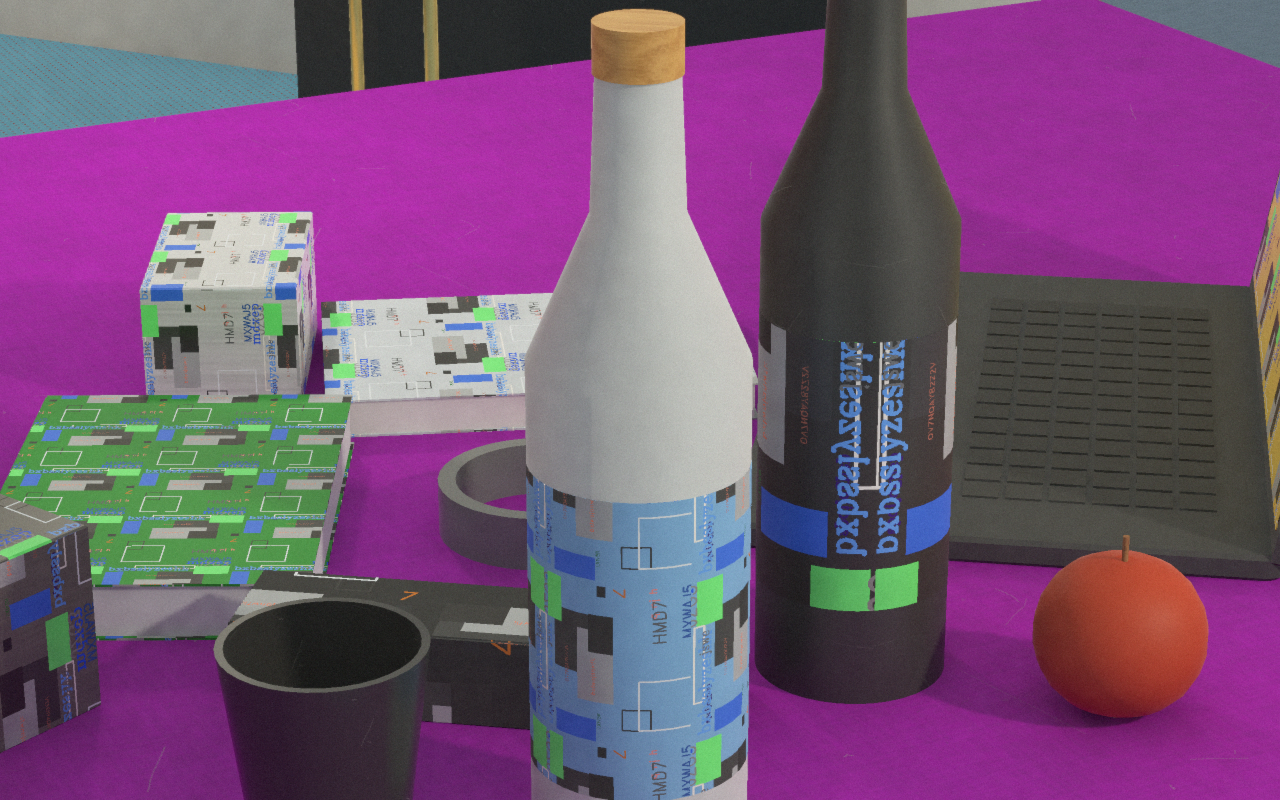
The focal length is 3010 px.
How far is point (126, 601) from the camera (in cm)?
122.2
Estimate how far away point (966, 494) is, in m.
1.333
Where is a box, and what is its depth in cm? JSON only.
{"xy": [230, 304], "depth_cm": 144.0}
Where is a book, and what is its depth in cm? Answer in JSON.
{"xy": [188, 498], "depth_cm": 129.9}
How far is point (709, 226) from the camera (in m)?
1.727
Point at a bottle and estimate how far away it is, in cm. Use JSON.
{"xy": [638, 467], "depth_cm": 97.5}
